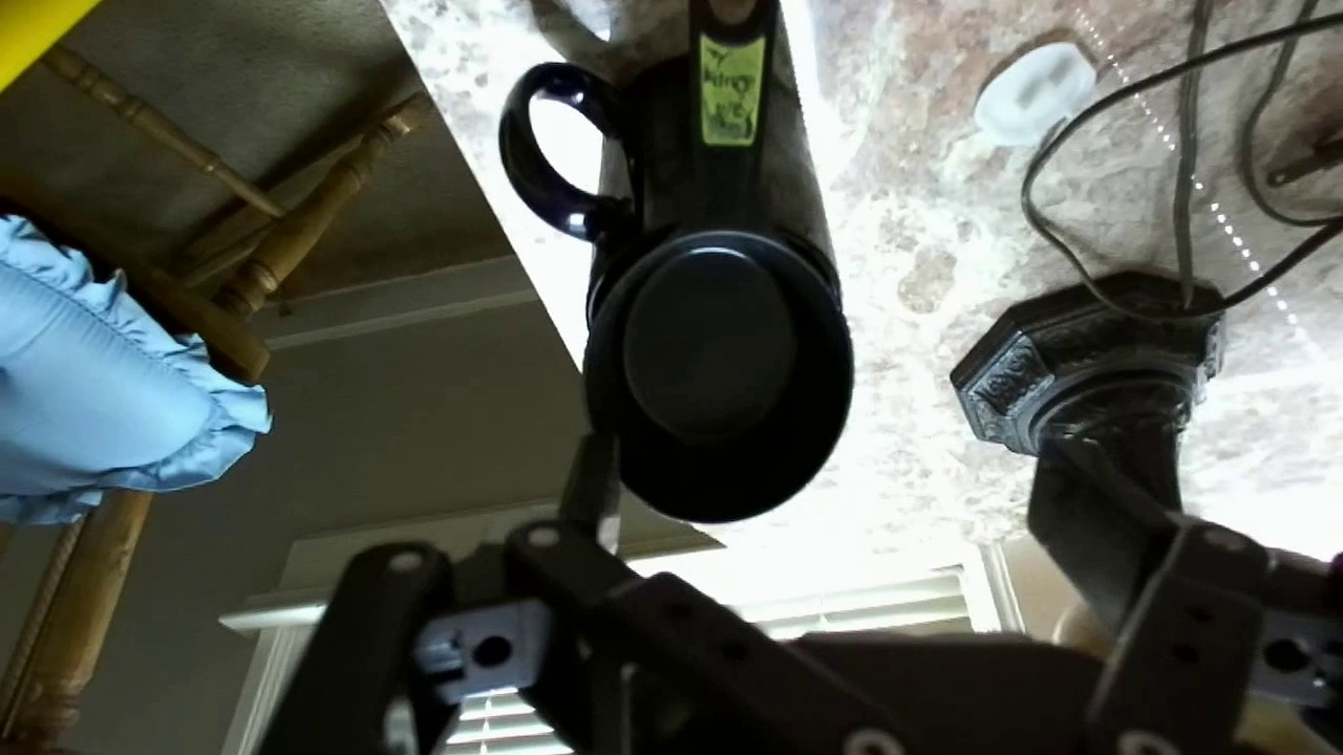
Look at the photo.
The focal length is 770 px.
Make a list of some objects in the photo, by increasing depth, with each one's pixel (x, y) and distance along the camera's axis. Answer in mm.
yellow object: [731, 77]; 200 mm
black mug: [718, 357]; 220 mm
white plastic disc: [1051, 83]; 285 mm
black cable: [1188, 112]; 291 mm
black cable: [1248, 173]; 315 mm
light blue ruffled cushion: [96, 396]; 572 mm
wooden chair: [56, 653]; 573 mm
white window blind: [498, 723]; 709 mm

